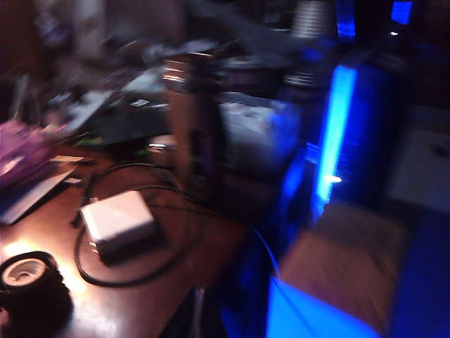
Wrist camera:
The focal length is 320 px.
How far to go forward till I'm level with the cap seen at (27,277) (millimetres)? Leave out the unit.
167
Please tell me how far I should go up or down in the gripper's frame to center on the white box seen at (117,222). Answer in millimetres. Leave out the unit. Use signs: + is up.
-204
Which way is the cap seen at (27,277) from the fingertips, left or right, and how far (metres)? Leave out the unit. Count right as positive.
-0.212
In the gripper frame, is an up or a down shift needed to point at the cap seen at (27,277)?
down
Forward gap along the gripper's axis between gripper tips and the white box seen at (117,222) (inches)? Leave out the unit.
10.4
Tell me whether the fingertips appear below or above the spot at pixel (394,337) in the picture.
above
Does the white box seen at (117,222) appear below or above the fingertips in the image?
above
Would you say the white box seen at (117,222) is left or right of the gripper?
left
